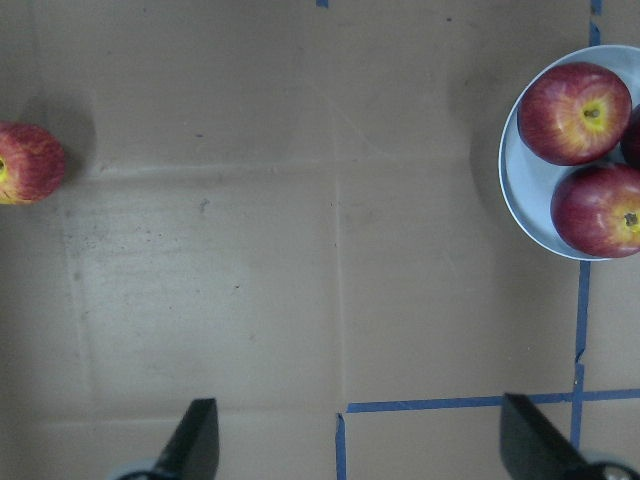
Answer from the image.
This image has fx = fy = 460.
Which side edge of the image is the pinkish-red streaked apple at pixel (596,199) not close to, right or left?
Left.
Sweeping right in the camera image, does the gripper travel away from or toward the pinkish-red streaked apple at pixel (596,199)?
Toward.
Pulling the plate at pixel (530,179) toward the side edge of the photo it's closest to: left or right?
Right.
